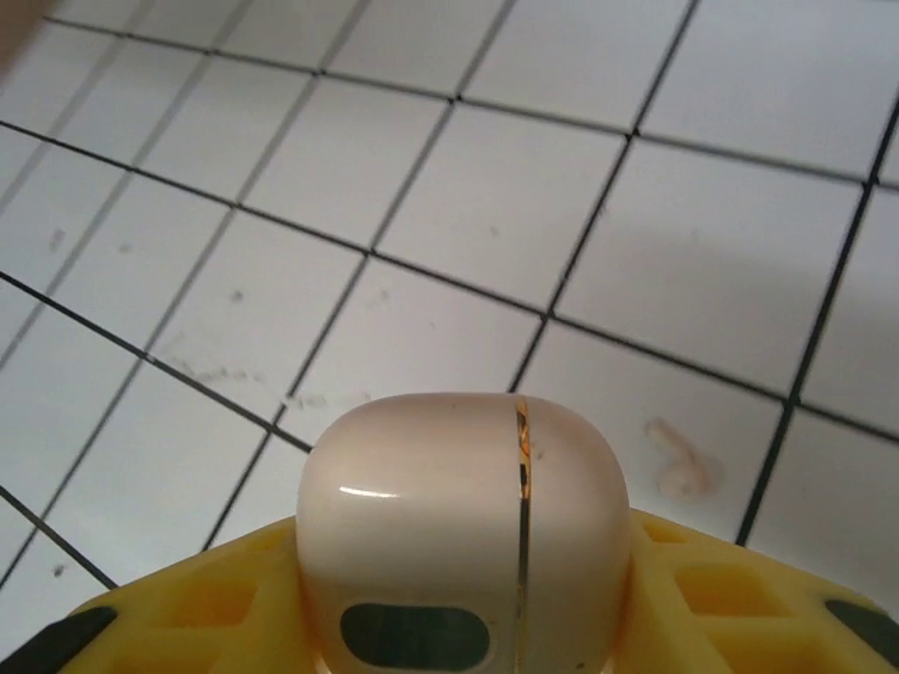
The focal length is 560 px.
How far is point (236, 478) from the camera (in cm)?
26.3
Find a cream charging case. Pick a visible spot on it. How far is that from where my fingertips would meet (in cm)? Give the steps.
Where the fingertips would meet: at (461, 547), depth ≈ 9.3 cm
Cream charging case: at (464, 518), depth ≈ 6.6 cm
Ahead = object depth − fingertip depth = 6.6 − 9.3 = -2.7 cm
Right of the fingertips ≈ 0.0 cm
Down from the fingertips ≈ -1.4 cm
Distance = √(ahead² + right² + down²) = √((-2.7)² + 0.0² + (-1.4)²) = 3.0 cm
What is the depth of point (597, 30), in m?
0.293
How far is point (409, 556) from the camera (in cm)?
6.6
